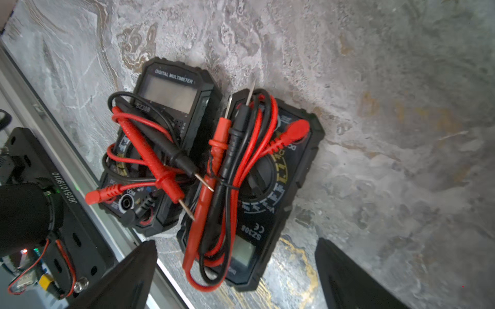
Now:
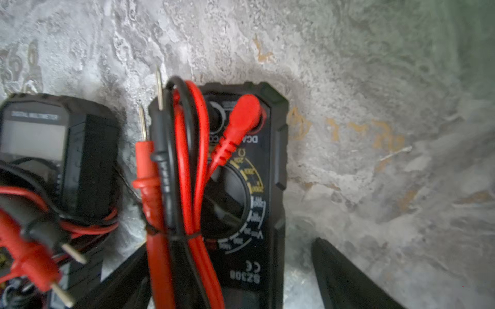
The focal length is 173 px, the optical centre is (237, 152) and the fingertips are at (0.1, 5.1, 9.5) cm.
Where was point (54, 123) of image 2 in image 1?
[188, 85]
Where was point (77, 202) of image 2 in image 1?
[192, 146]
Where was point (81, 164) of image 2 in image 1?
[201, 120]
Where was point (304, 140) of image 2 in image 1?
[372, 118]
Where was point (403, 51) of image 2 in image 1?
[466, 55]
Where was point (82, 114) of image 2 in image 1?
[211, 83]
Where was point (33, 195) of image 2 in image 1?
[167, 134]
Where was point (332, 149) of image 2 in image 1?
[397, 127]
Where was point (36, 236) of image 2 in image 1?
[179, 164]
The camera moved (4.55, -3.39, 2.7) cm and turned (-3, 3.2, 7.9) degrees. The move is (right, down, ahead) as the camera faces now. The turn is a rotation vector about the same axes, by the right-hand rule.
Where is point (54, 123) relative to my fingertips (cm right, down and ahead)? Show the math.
In image 1: (188, 85)
Lens distortion: small
With the camera's turn undone = (188, 85) rotated by (3, -3.2, -7.9) degrees = (166, 81)
Shift in x = 166 - 54 = 112 px
Pixels from centre = 166 - 237 = -71 px
Depth = (focal length * move right - pixels from centre * move ahead) / shift = (173 * 4.55 - (-71) * 2.7) / 112 = (787.15 - (-191.7)) / 112 = 978.85 / 112 = 8.7 cm
Right of the camera ≈ -9.3 cm
Down from the camera ≈ -1.3 cm
From the fingertips = (right, down, depth) - fingertips = (-9.3, -1.3, 8.7) - (0.1, 5.1, 9.5) = (-9.4, -6.4, -0.8) cm
Would the fingertips close on that exact spot? no
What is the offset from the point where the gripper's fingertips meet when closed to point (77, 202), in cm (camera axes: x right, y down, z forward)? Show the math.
In image 1: (192, 146)
Lens distortion: small
With the camera's turn undone = (192, 146) rotated by (3, -3.2, -7.9) degrees = (180, 144)
Shift in x = 180 - 77 = 103 px
Pixels from centre = 180 - 237 = -57 px
Depth = (focal length * move right - pixels from centre * move ahead) / shift = (173 * 4.55 - (-57) * 2.7) / 103 = (787.15 - (-153.9)) / 103 = 941.05 / 103 = 9.1 cm
Right of the camera ≈ -8.4 cm
Down from the camera ≈ 2.5 cm
From the fingertips = (right, down, depth) - fingertips = (-8.4, 2.5, 9.1) - (0.1, 5.1, 9.5) = (-8.5, -2.6, -0.4) cm
Would the fingertips close on that exact spot? no
